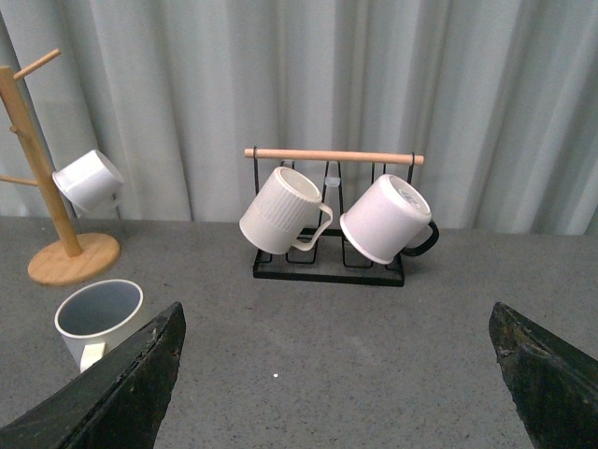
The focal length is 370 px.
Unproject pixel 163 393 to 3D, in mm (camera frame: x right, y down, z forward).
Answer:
(-32, 38, 87)

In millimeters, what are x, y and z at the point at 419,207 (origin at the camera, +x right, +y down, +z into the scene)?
(151, -28, 470)

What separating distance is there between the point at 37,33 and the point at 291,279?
51.3 centimetres

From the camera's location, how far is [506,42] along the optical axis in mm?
530

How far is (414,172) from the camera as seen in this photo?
1.810 ft

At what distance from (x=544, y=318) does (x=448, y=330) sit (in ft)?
0.454

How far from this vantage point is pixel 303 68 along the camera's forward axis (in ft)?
1.883

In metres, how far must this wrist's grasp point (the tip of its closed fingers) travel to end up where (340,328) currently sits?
0.392

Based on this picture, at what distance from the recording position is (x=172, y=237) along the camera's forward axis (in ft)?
2.176

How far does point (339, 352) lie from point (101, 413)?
1.324ft

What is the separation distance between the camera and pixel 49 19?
1.755 ft

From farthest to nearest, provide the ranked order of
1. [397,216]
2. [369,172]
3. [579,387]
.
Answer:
[369,172]
[397,216]
[579,387]

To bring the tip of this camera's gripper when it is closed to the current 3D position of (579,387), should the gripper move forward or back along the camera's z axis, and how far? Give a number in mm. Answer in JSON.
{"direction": "back", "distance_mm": 30}

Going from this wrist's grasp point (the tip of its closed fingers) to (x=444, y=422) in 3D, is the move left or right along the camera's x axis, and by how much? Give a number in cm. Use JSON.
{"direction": "right", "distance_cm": 13.6}

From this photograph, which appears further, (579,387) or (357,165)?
(357,165)

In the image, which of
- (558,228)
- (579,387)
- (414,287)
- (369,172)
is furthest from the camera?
(558,228)

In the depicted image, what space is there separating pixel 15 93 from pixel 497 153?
732 mm

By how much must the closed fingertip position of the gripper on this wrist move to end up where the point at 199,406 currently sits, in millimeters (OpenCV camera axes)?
(-111, 160, 281)

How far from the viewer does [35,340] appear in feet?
1.501

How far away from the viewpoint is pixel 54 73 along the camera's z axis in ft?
1.858

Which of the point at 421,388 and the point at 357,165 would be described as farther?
the point at 357,165

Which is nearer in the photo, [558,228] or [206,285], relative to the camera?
[206,285]

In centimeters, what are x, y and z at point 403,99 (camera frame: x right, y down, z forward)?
(16.2, -20.2, 58.0)

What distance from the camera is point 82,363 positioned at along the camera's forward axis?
328 millimetres

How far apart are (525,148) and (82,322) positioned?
2.291ft

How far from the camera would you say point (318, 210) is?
50.8 centimetres

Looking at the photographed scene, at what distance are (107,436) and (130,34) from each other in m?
0.598
